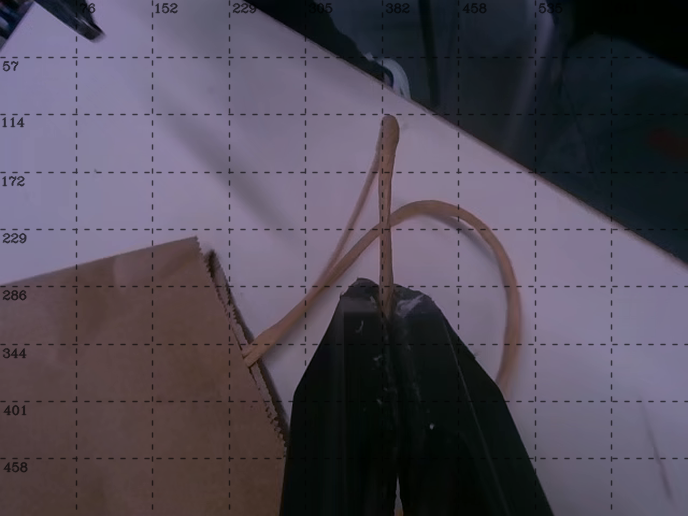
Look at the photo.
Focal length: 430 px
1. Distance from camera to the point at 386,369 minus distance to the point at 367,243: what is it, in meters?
-0.082 metres
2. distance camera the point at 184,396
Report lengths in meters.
0.133 metres
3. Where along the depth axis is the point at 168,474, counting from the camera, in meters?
0.124 metres
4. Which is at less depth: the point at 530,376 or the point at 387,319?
the point at 387,319
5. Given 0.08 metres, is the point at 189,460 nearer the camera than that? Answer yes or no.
no
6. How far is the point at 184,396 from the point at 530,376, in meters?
0.103 metres
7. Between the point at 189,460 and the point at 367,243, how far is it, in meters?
0.088 metres
